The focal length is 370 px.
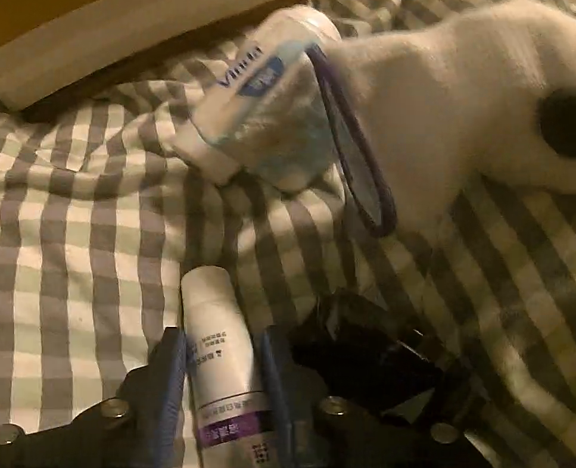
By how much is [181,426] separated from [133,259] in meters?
0.060

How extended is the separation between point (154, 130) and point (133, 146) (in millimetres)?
13

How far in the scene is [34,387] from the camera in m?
0.077

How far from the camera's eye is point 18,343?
8.2 centimetres

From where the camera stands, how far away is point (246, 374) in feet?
0.337

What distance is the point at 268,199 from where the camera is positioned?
0.161 m

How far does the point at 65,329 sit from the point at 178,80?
0.146m

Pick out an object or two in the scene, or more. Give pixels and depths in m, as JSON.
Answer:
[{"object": "white tube", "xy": [228, 374], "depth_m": 0.103}]

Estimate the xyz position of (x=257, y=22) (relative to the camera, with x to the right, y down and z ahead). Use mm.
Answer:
(-14, -139, 213)

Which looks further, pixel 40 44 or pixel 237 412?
pixel 40 44

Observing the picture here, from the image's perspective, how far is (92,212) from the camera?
12.0 centimetres

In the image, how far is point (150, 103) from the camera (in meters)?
0.180

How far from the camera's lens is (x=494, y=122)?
0.252 feet

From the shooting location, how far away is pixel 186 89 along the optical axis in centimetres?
17.2

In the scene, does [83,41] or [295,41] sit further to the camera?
[83,41]

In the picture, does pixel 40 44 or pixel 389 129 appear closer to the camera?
pixel 389 129

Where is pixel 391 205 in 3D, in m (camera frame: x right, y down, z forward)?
(0.028, -0.008, 0.095)

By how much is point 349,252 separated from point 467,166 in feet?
0.243
